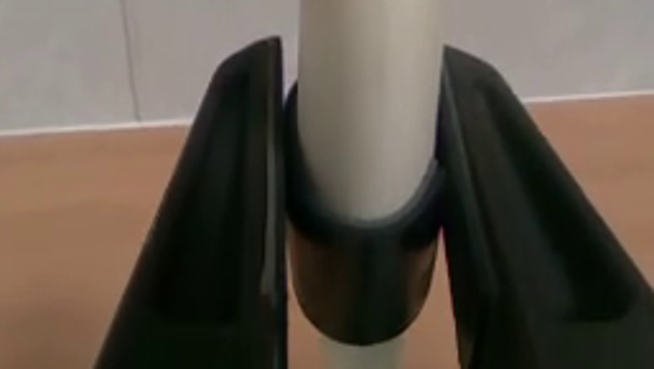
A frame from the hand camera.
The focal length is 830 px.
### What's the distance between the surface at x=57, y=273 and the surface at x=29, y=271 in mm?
20

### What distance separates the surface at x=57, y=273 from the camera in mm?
579

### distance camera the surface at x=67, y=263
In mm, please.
586

